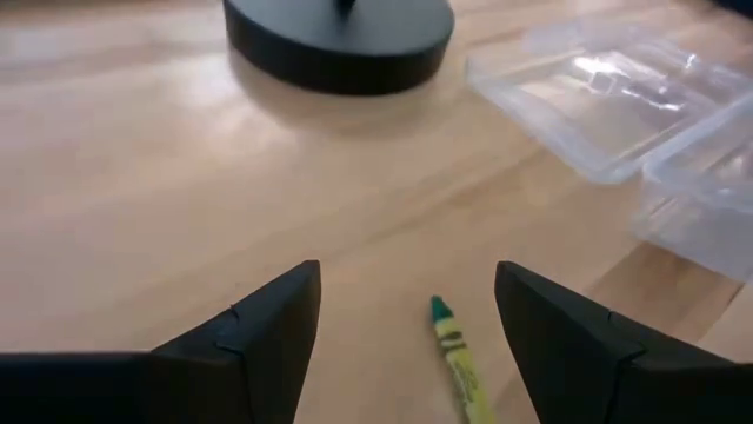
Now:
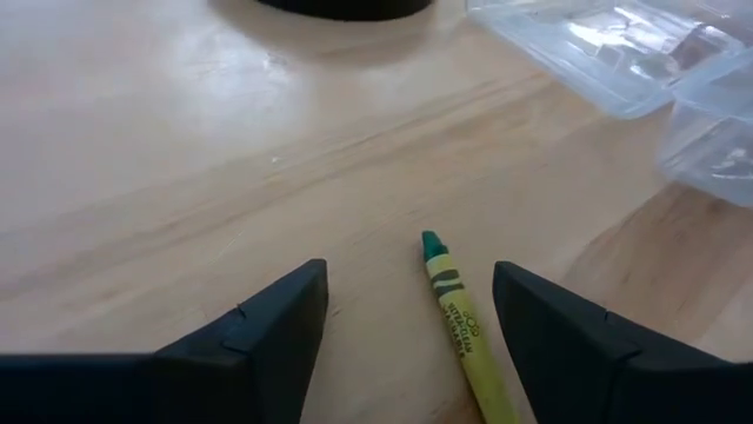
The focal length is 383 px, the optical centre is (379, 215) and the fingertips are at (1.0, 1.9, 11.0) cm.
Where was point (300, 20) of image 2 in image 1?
[320, 98]
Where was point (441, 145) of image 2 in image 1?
[446, 214]
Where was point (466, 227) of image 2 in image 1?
[465, 293]
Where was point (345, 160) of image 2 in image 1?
[362, 234]
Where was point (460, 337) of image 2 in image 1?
[463, 390]
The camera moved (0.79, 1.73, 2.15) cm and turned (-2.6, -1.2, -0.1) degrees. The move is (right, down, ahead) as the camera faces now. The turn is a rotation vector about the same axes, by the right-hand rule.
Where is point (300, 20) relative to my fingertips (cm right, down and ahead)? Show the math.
Match in image 1: (320, 98)
Lens distortion: small
Corrected for the turn = (320, 98) rotated by (2.6, 1.2, 0.1) degrees = (328, 79)
Parallax in y = 79 - 20 = 59 px
Pixels from centre = 79 - 215 = -136 px
Depth = (focal length * move down - pixels from centre * move ahead) / parallax = (383 * 1.73 - (-136) * 2.15) / 59 = (662.59 - (-292.4)) / 59 = 954.99 / 59 = 16.2 cm
Right of the camera = (x - centre x) * depth / focal length = (300 - 379) * 16.2 / 383 = -3.3 cm
Down from the camera = (y - centre y) * depth / focal length = (20 - 215) * 16.2 / 383 = -8.2 cm
From the fingertips = (right, down, depth) - fingertips = (-3.3, -8.2, 16.2) - (1.0, 1.9, 11.0) = (-4.3, -10.1, 5.2) cm
If I closed now, would that point be between the fingertips? no
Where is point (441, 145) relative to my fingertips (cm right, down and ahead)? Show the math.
Match in image 1: (446, 214)
Lens distortion: small
Corrected for the turn = (446, 214) rotated by (2.6, 1.2, 0.1) degrees = (454, 197)
Parallax in y = 197 - 145 = 52 px
Pixels from centre = 197 - 215 = -18 px
Depth = (focal length * move down - pixels from centre * move ahead) / parallax = (383 * 1.73 - (-18) * 2.15) / 52 = (662.59 - (-38.7)) / 52 = 701.29 / 52 = 13.5 cm
Right of the camera = (x - centre x) * depth / focal length = (441 - 379) * 13.5 / 383 = 2.2 cm
Down from the camera = (y - centre y) * depth / focal length = (145 - 215) * 13.5 / 383 = -2.5 cm
From the fingertips = (right, down, depth) - fingertips = (2.2, -2.5, 13.5) - (1.0, 1.9, 11.0) = (1.2, -4.4, 2.5) cm
If I closed now, would that point be between the fingertips? no
